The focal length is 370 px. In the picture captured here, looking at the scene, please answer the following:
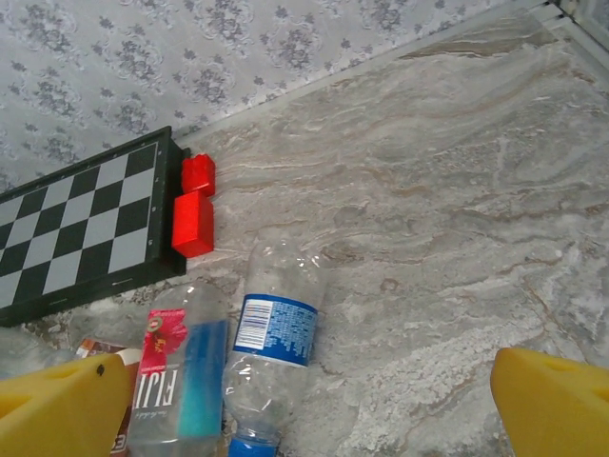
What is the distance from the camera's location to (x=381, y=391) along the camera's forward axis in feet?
0.86

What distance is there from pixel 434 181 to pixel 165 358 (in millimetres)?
265

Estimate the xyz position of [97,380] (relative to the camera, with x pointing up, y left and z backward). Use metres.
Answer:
(-0.034, 0.047, -0.082)

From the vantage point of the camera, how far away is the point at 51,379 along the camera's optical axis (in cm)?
7.7

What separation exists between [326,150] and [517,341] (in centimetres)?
24.5

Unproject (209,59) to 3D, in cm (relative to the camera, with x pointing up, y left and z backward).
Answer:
(20.1, 11.4, -43.8)

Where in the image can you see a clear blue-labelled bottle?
(271, 344)

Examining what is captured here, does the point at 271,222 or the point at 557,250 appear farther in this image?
the point at 271,222

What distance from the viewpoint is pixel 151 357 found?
0.27 m

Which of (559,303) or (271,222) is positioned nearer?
(559,303)

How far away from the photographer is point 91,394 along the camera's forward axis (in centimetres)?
8.0

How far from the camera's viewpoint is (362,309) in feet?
0.97

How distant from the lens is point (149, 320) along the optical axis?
0.965 feet

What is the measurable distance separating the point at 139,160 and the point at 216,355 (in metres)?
0.25

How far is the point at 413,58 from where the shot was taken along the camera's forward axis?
0.42 meters

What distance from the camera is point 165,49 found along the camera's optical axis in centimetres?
41.9

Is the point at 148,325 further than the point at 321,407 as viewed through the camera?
Yes

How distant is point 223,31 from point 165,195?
197 mm
